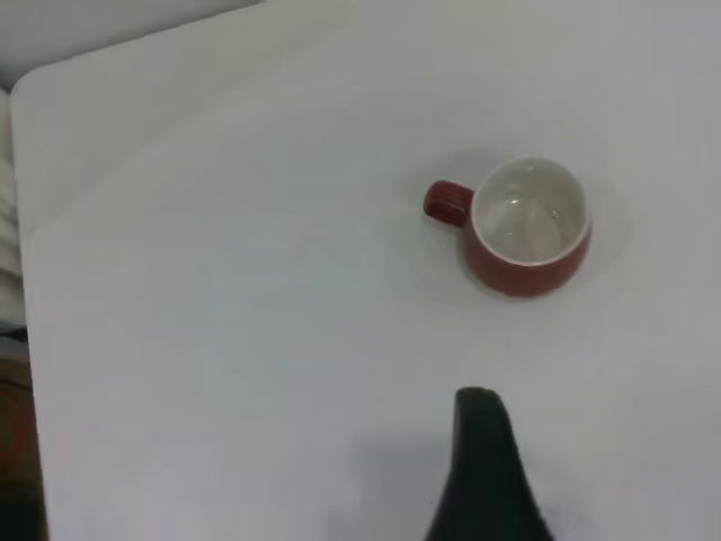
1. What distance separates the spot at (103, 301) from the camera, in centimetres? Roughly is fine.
60 cm
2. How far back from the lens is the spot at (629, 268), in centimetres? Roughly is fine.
54 cm
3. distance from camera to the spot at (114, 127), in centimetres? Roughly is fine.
64 cm
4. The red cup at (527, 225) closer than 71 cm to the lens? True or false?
true
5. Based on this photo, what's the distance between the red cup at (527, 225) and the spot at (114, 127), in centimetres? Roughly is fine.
39 cm
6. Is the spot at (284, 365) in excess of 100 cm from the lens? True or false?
false
